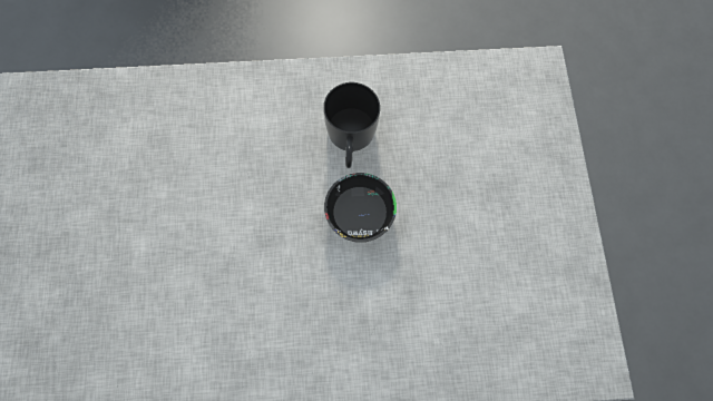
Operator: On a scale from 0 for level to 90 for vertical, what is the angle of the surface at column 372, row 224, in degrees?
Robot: 1
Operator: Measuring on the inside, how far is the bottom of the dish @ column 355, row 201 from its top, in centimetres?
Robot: 2.7
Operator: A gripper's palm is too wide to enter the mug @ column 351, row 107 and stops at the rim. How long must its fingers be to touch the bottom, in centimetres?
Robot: 7.5
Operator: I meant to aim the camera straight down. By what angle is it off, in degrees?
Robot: 18
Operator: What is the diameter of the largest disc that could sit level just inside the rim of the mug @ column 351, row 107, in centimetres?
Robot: 8.1
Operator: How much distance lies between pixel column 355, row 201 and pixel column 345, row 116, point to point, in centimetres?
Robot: 14.6
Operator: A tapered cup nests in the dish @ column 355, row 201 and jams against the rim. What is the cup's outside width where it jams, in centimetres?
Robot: 10.2
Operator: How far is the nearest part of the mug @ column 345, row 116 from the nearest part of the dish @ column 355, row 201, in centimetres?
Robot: 0.9
